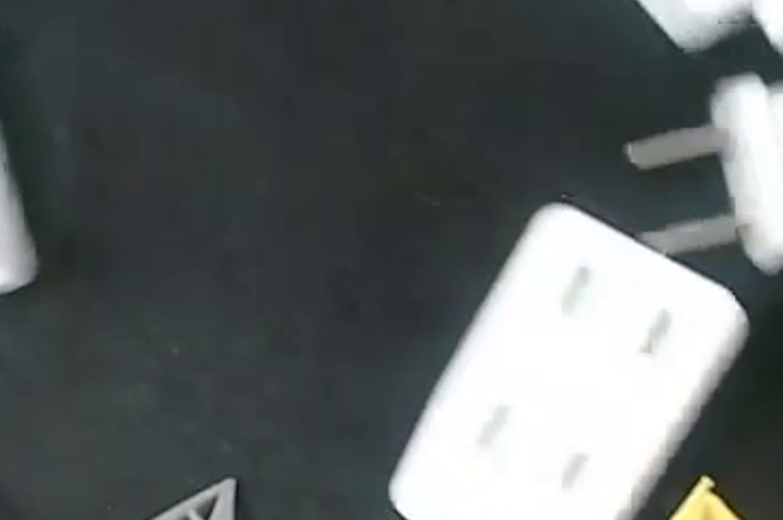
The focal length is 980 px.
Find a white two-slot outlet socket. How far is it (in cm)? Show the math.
Location: (569, 404)
Opposite edges: (459, 348), (664, 466)
Span in the image = sqrt((664 - 459)^2 + (466 - 348)^2) = 237 px
True span ≈ 3.2 cm
Distance = focal length * true span / span in the image = 980 * 3.2 / 237 = 13.2 cm
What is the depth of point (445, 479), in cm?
14.1
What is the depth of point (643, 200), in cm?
14.9
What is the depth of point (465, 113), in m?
0.156
